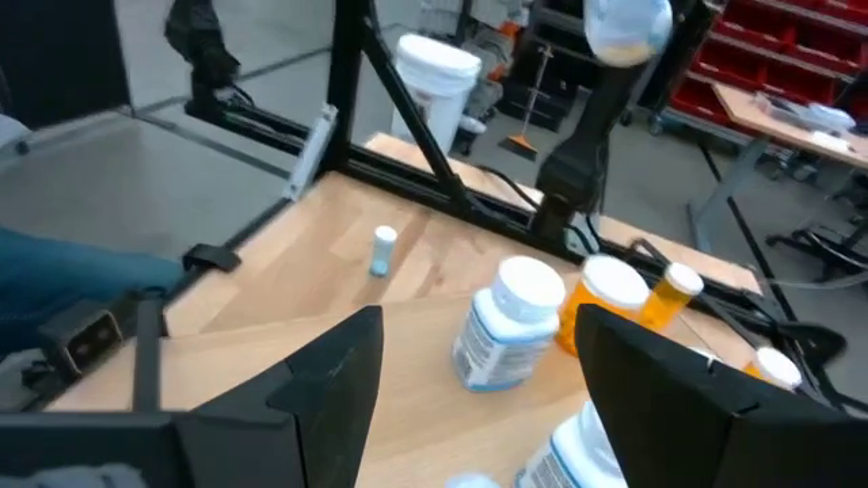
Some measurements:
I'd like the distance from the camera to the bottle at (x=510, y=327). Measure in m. 0.243m.
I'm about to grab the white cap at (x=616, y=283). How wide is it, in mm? 46mm.
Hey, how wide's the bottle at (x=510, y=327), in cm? 5.1cm.
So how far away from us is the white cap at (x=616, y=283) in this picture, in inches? 11.5in.
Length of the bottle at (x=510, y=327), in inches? 3.5in.
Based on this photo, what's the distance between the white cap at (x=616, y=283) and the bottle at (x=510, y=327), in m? 0.095m.
